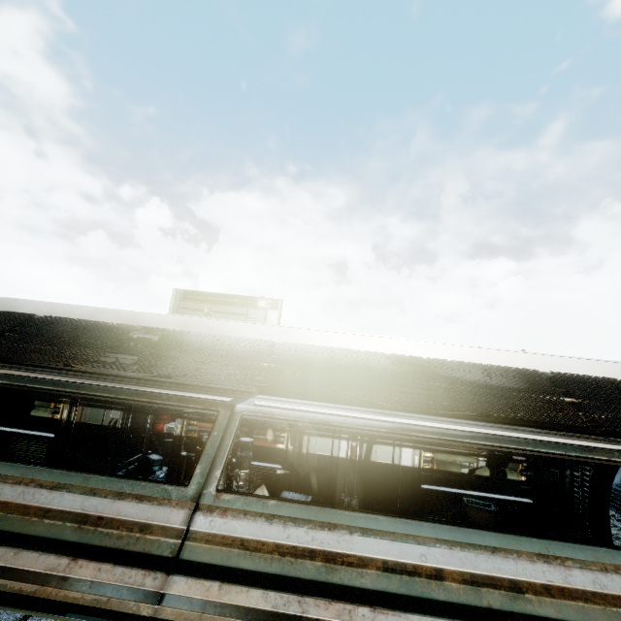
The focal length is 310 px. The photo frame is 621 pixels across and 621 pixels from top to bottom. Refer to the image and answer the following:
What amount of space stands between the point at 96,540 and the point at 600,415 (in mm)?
4751

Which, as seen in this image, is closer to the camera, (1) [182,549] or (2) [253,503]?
(1) [182,549]

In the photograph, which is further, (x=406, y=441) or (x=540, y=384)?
(x=406, y=441)

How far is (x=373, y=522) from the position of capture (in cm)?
192

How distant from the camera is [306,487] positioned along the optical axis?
30.0 ft

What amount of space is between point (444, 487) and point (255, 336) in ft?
26.7

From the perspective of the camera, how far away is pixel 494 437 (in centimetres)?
246

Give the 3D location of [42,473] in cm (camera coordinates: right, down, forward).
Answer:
(-178, 109, 206)

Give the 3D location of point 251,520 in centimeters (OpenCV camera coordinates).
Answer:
(-36, 128, 190)

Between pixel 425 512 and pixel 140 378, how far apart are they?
29.4 feet

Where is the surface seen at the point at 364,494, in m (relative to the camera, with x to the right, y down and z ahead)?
(1.57, 5.35, 9.04)

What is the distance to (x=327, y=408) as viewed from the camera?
2.95 metres

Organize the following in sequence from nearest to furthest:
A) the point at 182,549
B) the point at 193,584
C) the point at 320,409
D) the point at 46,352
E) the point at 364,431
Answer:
the point at 193,584 → the point at 182,549 → the point at 364,431 → the point at 320,409 → the point at 46,352

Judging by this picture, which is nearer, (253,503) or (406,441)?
(253,503)

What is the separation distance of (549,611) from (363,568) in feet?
3.18

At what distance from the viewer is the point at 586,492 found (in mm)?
7426

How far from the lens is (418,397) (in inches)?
139

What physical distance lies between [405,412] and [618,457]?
1.64 metres

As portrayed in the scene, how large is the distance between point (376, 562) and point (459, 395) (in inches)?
91.9

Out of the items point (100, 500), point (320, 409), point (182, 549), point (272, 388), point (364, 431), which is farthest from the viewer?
point (272, 388)

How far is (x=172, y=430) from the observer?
1081 cm

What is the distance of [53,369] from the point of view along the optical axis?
142 inches

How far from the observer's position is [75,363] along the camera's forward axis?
3686 mm
